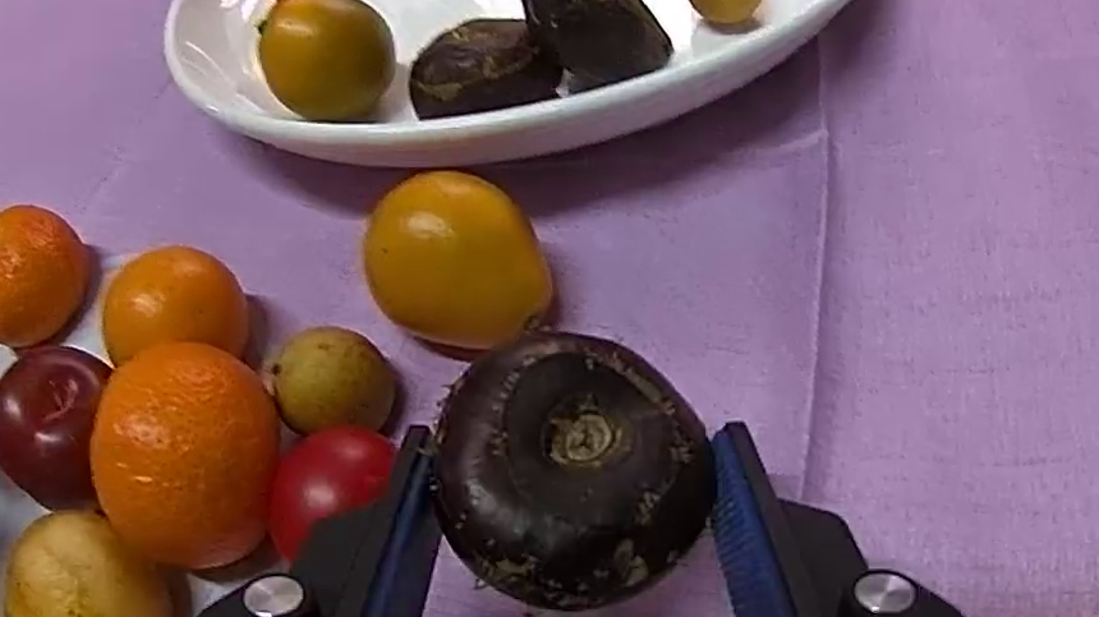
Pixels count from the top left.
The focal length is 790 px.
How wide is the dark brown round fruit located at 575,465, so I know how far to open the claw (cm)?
4.0

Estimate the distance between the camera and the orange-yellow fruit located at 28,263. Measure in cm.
18.6

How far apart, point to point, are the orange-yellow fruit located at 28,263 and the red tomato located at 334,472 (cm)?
13.3

